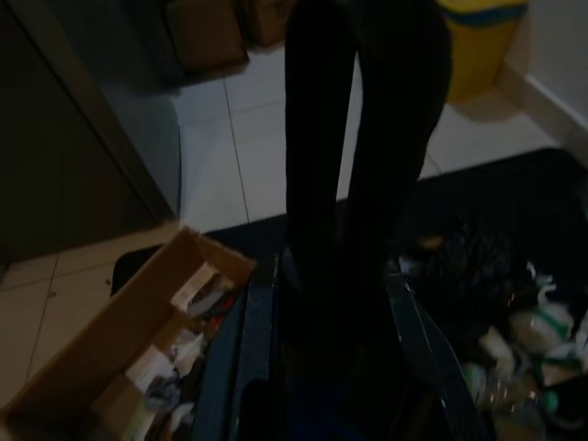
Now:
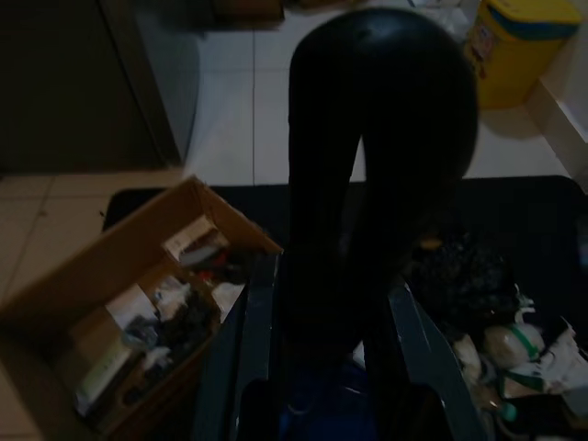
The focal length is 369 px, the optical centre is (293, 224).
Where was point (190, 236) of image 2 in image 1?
[196, 286]
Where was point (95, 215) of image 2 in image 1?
[102, 284]
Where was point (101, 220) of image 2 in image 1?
[108, 288]
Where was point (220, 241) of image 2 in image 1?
[225, 284]
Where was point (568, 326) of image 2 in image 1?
out of view
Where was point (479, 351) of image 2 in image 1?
[508, 341]
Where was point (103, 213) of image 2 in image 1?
[109, 281]
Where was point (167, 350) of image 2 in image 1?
[192, 405]
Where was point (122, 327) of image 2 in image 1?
[144, 391]
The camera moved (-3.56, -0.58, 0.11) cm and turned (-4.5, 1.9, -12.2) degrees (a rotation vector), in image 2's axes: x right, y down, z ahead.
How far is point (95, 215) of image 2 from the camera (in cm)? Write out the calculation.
Same point in image 1: (102, 284)
Lens distortion: small
Without the rotation = (102, 284) rotated by (4.5, -1.9, 12.2) degrees = (82, 212)
Shift in x = 82 - 95 = -13 px
Pixels from centre = 82 - 293 = -211 px
Depth = (focal length * move right - pixels from centre * move ahead) / shift = (369 * (-3.56) - (-211) * 0.11) / (-13) = (-1313.64 - (-23.21)) / (-13) = -1290.43 / (-13) = 99.3 cm
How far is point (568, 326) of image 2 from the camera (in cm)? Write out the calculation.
Same point in image 1: out of view, so can't triangulate
Estimated depth: about 78.4 cm
